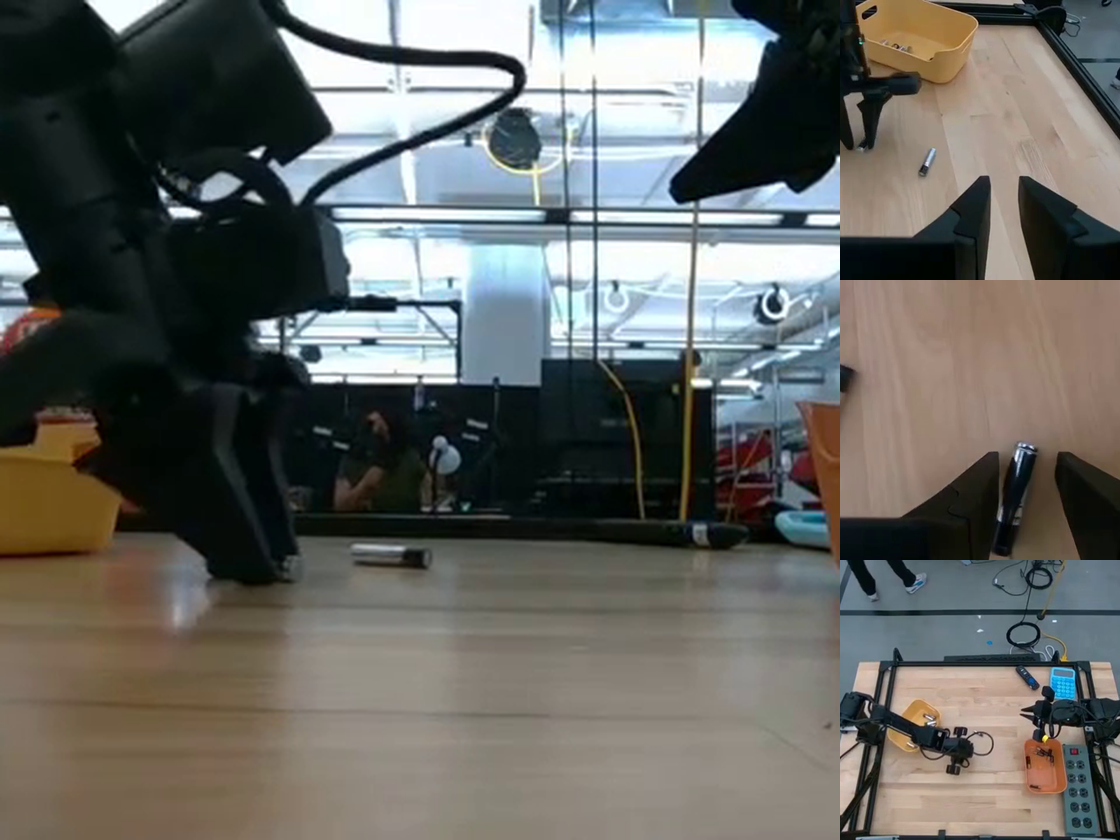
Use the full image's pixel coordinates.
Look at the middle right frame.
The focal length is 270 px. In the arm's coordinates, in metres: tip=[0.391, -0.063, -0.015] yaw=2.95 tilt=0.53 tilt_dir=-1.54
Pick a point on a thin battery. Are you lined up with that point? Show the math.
Thin battery: pixel (1014, 489)
Where the gripper would land: (1034, 463)
Error right in the picture ≈ -0.007 m
Error up in the picture ≈ -0.010 m
Picture right, in the arm's axes = (cos(yaw), sin(yaw)) = (cos(2.95), sin(2.95)) = (-0.982, 0.190)
Picture up, in the arm's axes = (-sin(yaw), cos(yaw)) = (-0.190, -0.982)
Move = error right × picture right + error up × picture up = -0.007 × (-0.982, 0.190) + (-0.010) × (-0.190, -0.982) = (0.009, 0.008) m
Goal = tip + move = (0.391, -0.063) + (0.009, 0.008) = (0.400, -0.055) m
Distance to move = √(0.009² + 0.008²) = 0.012 m
Lined up (within 0.02 m)? 0.012 < 0.02, so yes
